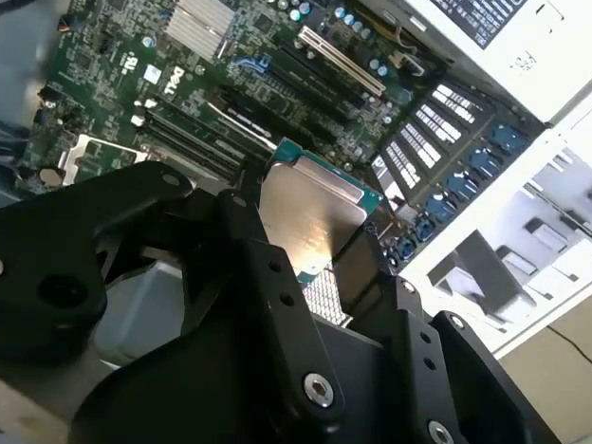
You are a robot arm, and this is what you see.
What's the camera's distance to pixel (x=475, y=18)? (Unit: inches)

~7.0 in

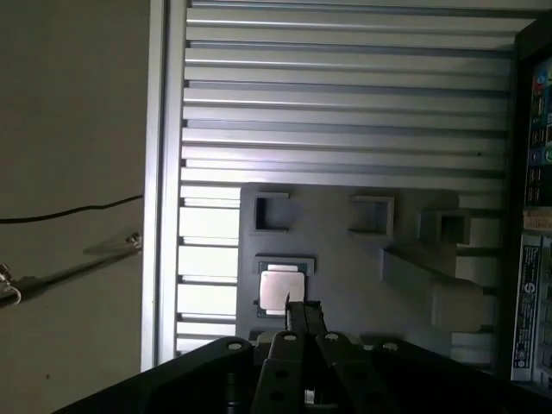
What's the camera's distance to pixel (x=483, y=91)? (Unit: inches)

~13.2 in

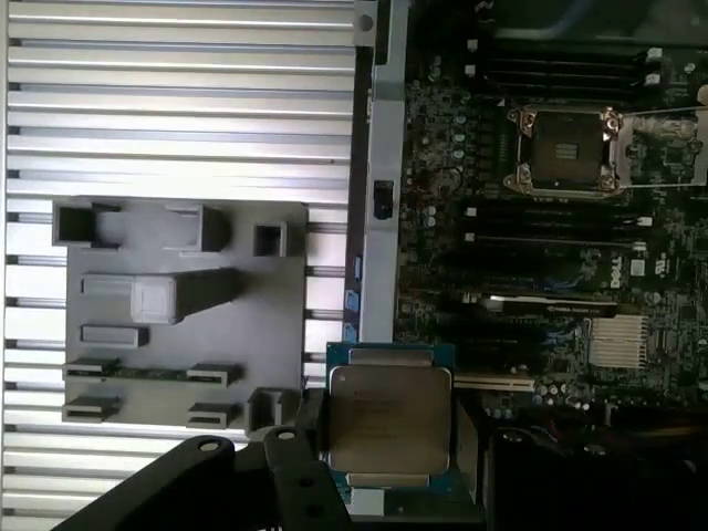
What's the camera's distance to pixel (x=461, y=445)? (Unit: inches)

~5.7 in

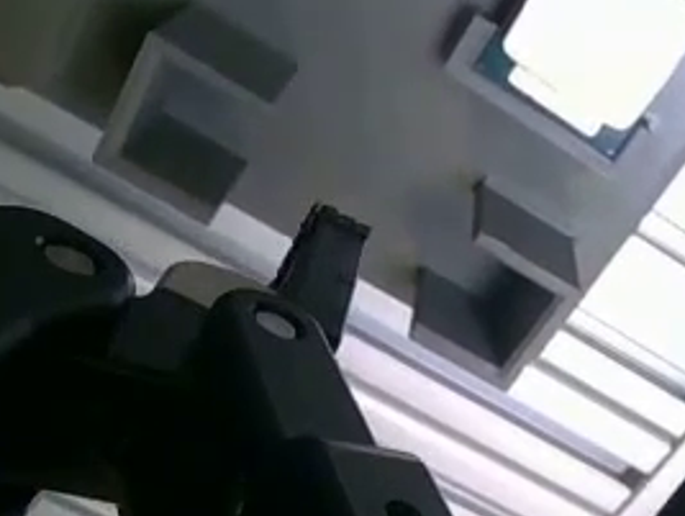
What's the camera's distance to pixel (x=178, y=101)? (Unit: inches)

~11.9 in

